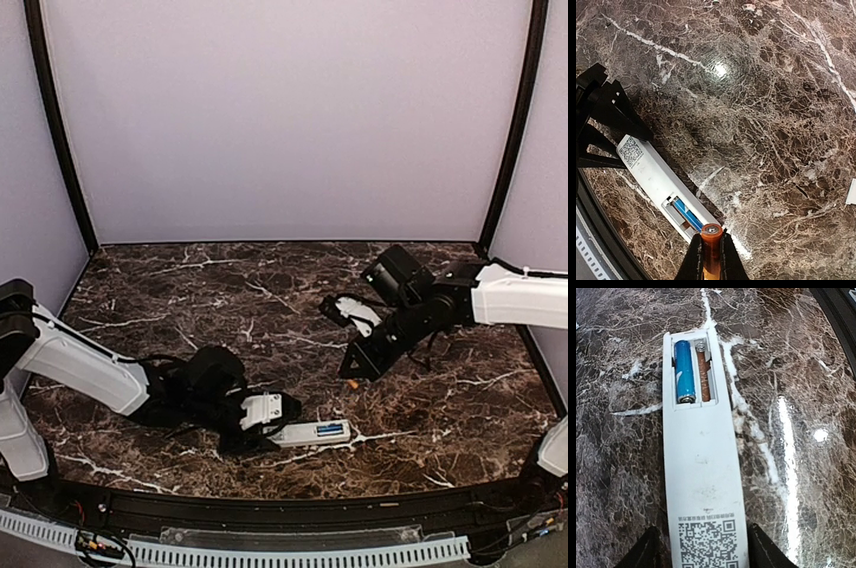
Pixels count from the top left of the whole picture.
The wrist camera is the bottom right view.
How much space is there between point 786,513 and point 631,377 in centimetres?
13.7

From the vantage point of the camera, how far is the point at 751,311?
0.15 metres

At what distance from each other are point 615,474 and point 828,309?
23.3cm

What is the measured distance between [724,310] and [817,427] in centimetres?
12.3

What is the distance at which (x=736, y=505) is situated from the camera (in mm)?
83

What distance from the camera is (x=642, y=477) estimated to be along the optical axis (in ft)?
0.36

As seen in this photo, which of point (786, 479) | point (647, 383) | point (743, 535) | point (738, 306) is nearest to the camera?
point (743, 535)

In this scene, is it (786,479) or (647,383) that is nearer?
(786,479)

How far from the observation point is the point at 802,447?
11.2cm

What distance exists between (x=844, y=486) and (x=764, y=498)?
52 millimetres

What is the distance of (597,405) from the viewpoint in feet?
0.42

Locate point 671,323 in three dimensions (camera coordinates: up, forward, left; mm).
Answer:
(89, 153, 37)

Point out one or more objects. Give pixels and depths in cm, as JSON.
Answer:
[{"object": "remote", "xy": [704, 463], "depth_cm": 9.0}]

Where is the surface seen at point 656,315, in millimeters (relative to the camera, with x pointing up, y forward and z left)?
(105, 159, 53)

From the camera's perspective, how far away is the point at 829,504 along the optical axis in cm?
10.0

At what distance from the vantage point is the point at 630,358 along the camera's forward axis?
14.2cm

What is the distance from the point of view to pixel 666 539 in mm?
98

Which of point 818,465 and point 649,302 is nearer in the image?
point 818,465
